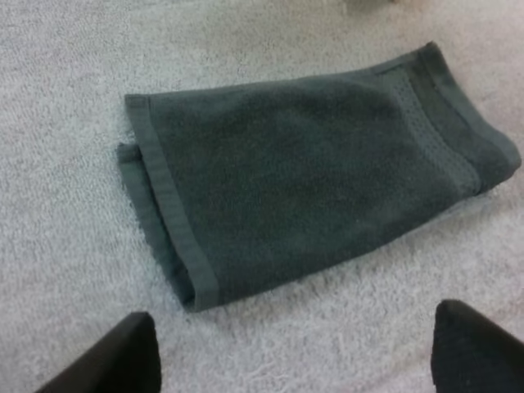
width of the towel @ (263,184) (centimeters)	14.1
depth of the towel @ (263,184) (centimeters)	33.3
